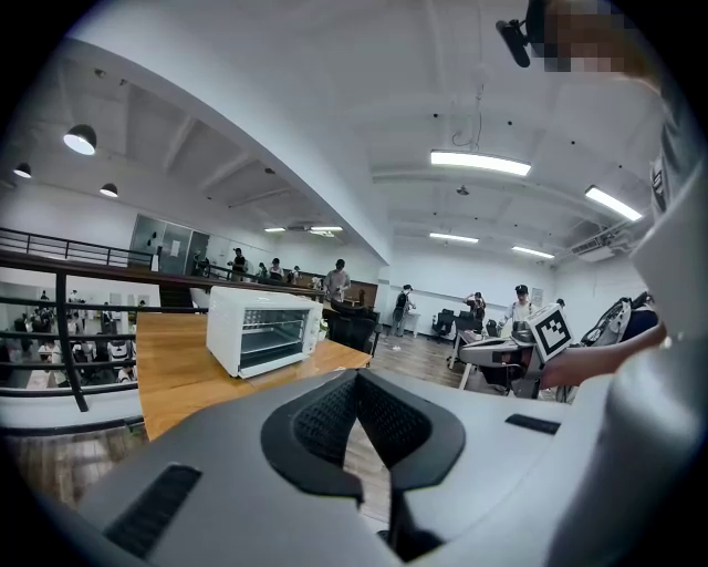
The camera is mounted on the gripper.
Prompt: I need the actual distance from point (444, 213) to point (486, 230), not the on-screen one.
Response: 5.0 ft

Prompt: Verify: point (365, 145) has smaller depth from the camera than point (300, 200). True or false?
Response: true

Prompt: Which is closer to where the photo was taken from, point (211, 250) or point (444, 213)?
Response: point (444, 213)

